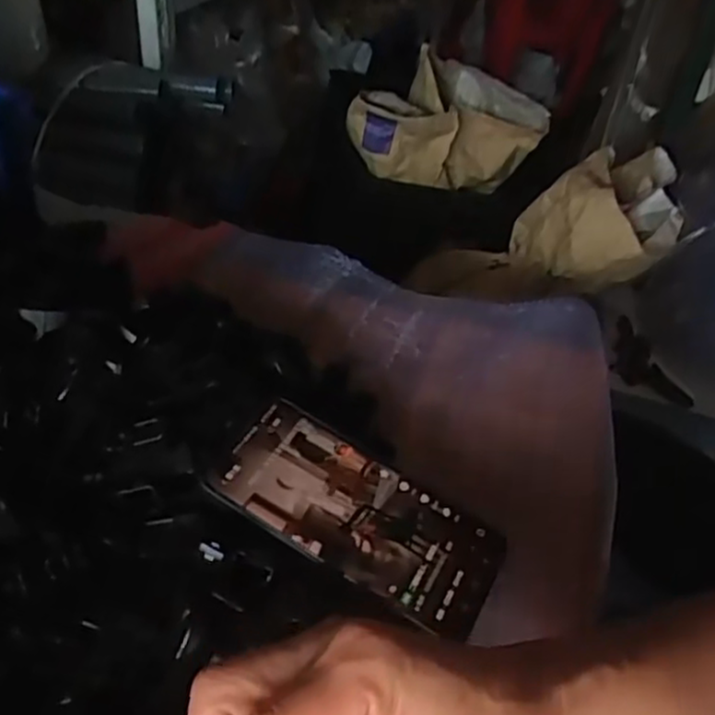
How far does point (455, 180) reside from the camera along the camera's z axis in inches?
50.85

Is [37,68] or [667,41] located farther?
[667,41]

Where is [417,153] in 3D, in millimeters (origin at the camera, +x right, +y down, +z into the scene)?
(101, -341, 1229)

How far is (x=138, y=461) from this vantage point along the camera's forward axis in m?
0.399

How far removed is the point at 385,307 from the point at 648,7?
0.766m

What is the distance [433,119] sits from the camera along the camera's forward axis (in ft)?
3.913

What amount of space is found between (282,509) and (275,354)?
13.4 cm

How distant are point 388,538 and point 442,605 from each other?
0.044 m

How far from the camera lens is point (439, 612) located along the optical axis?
377 mm

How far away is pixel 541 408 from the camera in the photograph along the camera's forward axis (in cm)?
52.8

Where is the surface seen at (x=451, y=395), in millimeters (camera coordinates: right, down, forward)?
(69, 28, 541)

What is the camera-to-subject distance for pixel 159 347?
43.3 cm

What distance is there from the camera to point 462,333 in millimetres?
598

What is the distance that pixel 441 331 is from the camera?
600 millimetres

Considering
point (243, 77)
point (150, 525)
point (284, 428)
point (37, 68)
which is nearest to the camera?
point (150, 525)

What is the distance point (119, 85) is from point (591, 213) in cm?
58.7

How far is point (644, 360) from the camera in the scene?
3.141ft

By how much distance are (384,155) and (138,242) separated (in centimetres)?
68.4

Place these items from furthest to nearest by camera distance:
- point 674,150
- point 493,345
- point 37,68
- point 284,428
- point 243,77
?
point 243,77
point 674,150
point 37,68
point 493,345
point 284,428

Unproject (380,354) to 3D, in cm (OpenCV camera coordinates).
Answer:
(1.8, -0.2, 56.3)

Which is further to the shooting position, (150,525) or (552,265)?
(552,265)

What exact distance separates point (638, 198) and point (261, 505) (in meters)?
0.735

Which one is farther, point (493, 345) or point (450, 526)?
point (493, 345)
